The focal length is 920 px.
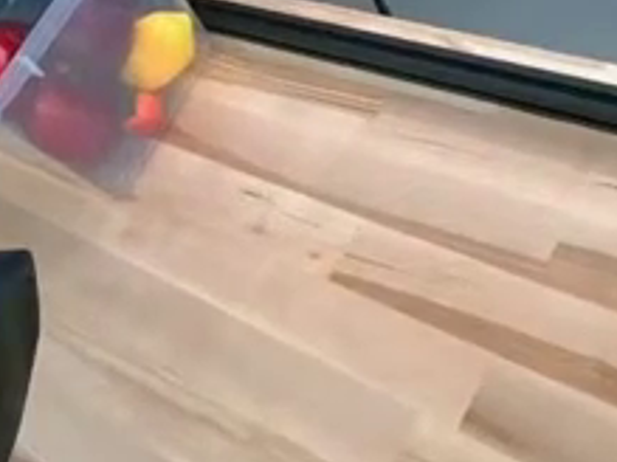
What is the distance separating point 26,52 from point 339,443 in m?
0.29

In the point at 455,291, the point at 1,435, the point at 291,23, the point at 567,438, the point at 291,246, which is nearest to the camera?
the point at 1,435

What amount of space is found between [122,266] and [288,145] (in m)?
0.14

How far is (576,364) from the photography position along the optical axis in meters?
0.47

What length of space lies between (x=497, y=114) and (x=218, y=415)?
24.3 cm

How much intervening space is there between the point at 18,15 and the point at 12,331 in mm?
756

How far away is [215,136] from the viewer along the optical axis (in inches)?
25.42

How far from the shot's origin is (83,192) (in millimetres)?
676

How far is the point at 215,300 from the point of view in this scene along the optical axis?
22.96 inches

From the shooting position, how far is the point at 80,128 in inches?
23.58

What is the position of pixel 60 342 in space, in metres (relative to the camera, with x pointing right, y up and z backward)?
(-0.167, -0.074, -0.622)

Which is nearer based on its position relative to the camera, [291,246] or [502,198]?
[502,198]

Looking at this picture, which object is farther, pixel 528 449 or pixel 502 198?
pixel 502 198

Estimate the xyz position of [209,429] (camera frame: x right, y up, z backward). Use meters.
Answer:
(-0.057, -0.113, -0.543)

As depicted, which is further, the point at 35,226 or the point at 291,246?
the point at 35,226

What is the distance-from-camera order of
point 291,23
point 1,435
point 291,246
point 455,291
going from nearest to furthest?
point 1,435, point 455,291, point 291,246, point 291,23

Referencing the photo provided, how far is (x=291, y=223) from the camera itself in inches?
22.93

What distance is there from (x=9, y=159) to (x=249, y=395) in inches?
12.62

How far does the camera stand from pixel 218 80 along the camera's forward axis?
669 mm

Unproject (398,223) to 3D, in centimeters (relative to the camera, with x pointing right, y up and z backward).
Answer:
(5.3, 0.5, -54.9)

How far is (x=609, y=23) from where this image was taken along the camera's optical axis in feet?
5.12

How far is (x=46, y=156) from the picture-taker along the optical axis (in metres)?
0.59

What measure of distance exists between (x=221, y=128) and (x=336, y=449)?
0.814 feet
